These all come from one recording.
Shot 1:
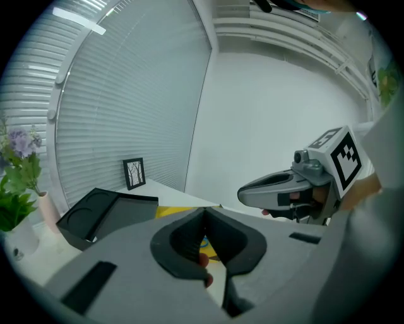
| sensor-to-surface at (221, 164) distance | 42.1 inches |
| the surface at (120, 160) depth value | 15.6 inches |
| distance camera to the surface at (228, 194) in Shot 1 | 43.0 inches |
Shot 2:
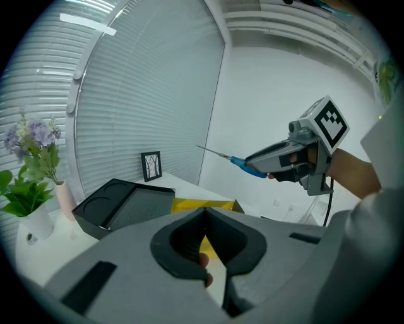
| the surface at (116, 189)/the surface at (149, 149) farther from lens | The surface at (149, 149) |
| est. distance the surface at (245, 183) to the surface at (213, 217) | 42.1 inches |
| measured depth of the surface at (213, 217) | 3.3 inches |
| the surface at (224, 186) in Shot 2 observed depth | 44.5 inches |
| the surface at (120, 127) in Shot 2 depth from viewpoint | 13.0 inches |
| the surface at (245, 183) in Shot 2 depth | 40.1 inches |
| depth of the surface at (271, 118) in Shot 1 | 34.2 inches |
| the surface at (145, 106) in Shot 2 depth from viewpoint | 15.8 inches |
